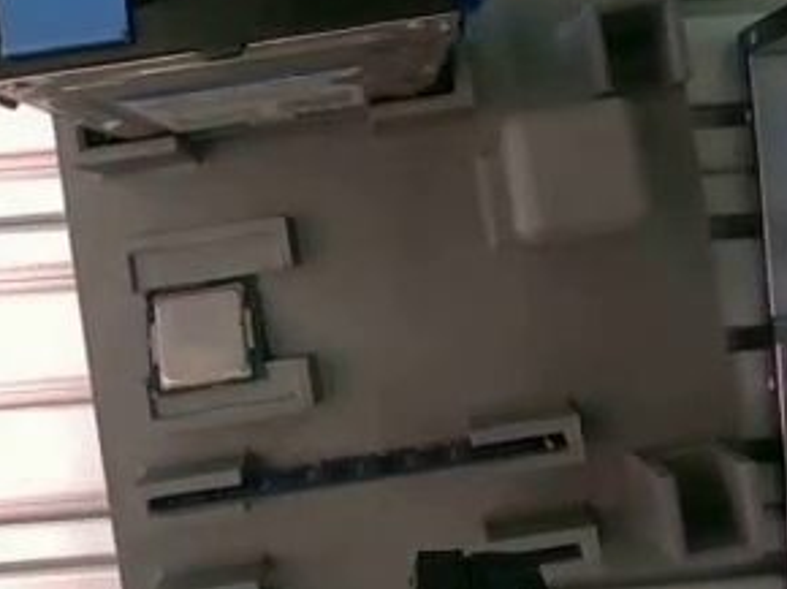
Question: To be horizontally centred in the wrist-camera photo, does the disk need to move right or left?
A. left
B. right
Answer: B

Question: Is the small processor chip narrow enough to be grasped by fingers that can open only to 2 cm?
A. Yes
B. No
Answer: B

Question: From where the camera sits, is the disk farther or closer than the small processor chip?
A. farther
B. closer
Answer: B

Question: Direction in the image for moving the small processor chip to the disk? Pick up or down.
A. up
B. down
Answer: A

